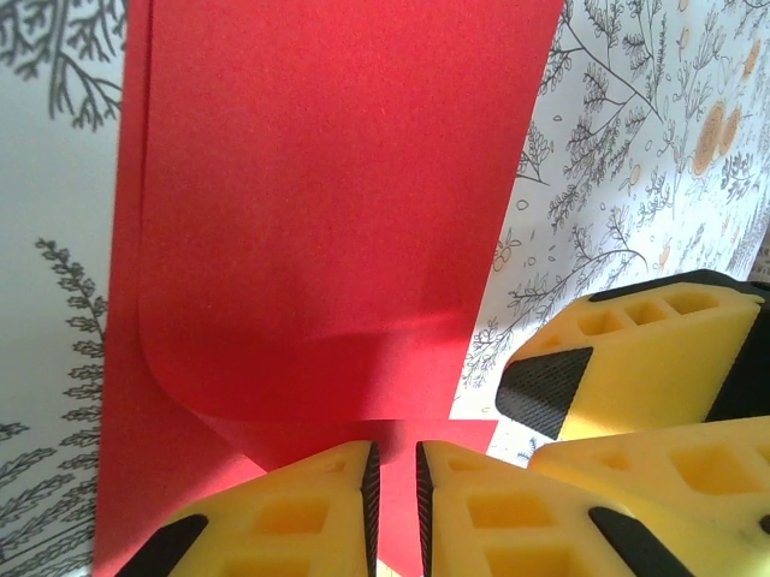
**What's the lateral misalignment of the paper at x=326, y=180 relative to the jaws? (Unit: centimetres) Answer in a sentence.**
That's 1.4 cm to the left.

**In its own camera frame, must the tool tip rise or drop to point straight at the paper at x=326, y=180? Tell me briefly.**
Up, in the camera frame.

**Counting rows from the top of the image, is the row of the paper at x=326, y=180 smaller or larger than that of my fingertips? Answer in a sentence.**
The row number is smaller for the paper at x=326, y=180.

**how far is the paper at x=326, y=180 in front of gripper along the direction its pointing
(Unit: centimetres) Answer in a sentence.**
I'd say 1.9 cm.

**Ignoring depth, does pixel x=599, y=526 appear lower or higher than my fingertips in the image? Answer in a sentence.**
In the image, pixel x=599, y=526 appears lower than the fingertips.

